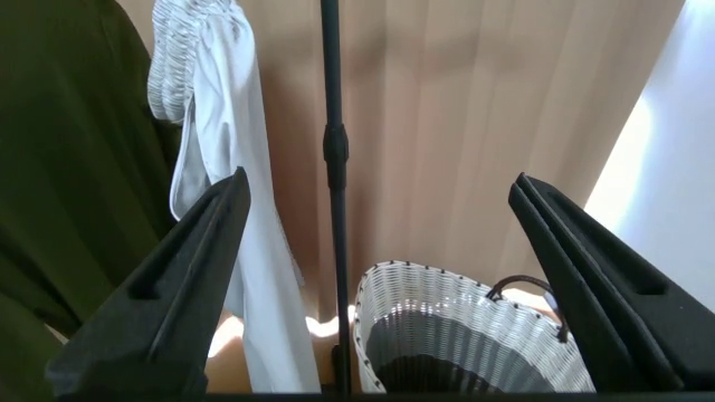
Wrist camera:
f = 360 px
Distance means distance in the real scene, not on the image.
A straight line from pixel [282, 144] to pixel [285, 16] would be 247 mm long.
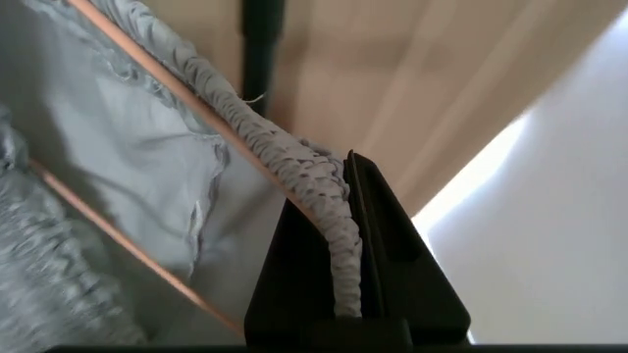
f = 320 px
A straight line from pixel [447, 220] to pixel [479, 285] would be 216 mm long.
